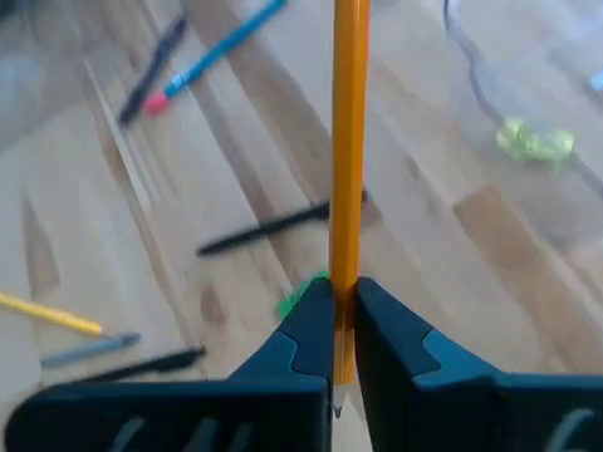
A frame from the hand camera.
Operator: Identify the one closer to the camera: the spot at pixel (382, 291) or the spot at pixel (83, 294).
Robot: The spot at pixel (382, 291), by the look of it.
Operator: Is the spot at pixel (40, 280) or is the spot at pixel (368, 295) the farther one from the camera?
Robot: That would be the spot at pixel (40, 280).
Operator: Is the spot at pixel (135, 80) nearer than 50 cm to the camera or not?
Robot: Yep.
